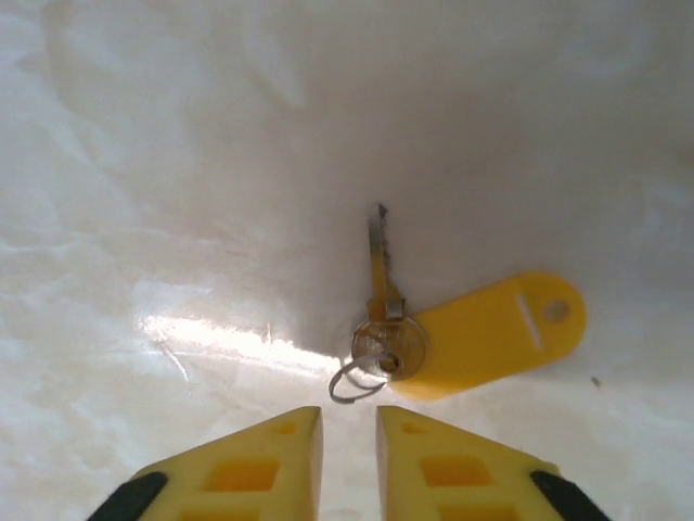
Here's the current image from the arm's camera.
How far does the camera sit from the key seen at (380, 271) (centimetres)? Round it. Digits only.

10

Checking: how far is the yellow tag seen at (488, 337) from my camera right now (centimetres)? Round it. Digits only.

10

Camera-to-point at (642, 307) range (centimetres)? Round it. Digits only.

10

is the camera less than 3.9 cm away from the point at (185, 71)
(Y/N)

N

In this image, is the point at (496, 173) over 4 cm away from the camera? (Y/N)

Y

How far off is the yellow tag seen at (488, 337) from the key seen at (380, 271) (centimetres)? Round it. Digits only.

3

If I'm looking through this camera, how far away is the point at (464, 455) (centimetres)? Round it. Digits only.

7

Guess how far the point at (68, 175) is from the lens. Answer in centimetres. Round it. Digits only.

10

